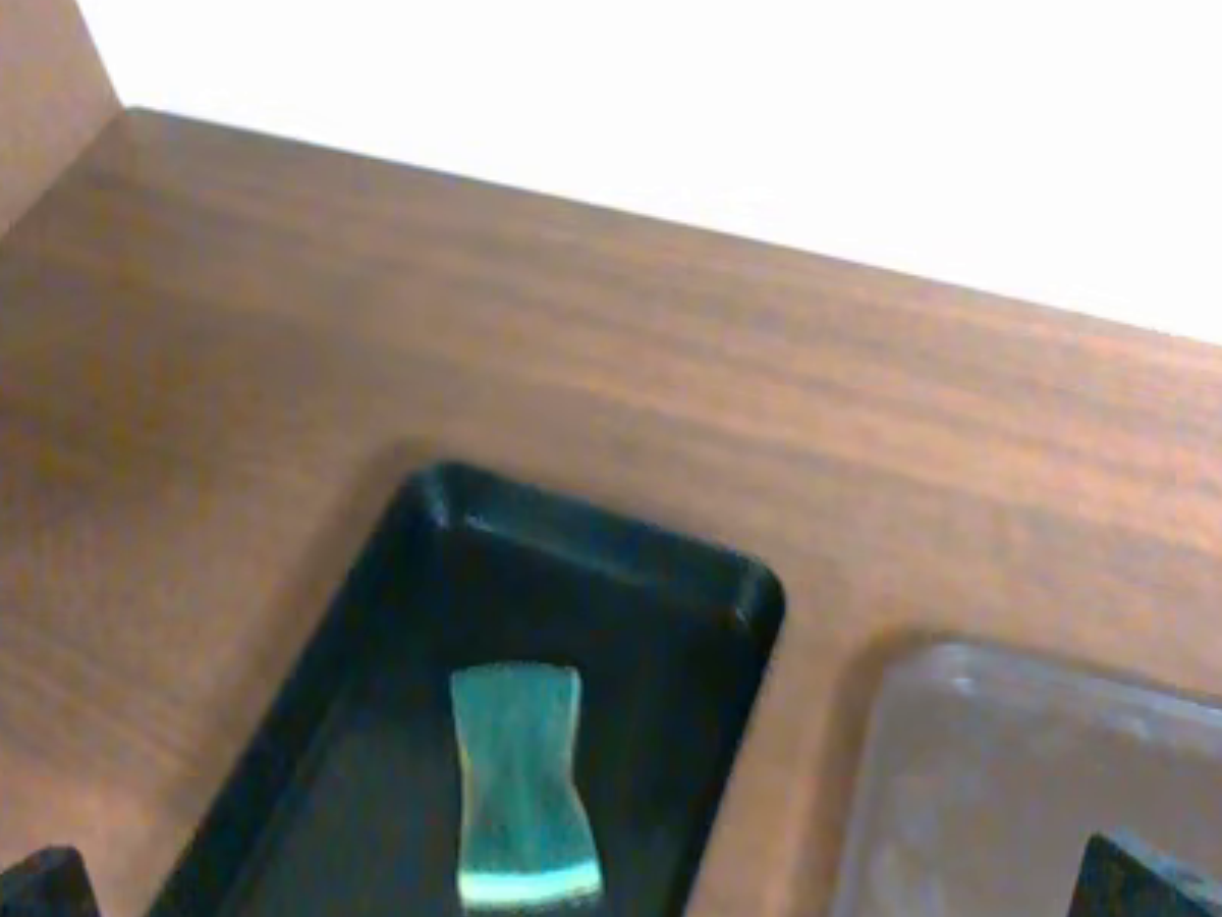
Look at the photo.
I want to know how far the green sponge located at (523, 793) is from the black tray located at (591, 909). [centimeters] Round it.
6cm or so.

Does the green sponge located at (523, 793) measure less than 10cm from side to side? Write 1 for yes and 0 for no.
1

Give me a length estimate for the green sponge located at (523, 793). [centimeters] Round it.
Maybe 10cm.

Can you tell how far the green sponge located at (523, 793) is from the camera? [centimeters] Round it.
It's roughly 40cm from the lens.

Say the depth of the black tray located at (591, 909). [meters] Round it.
About 0.40m from the camera.

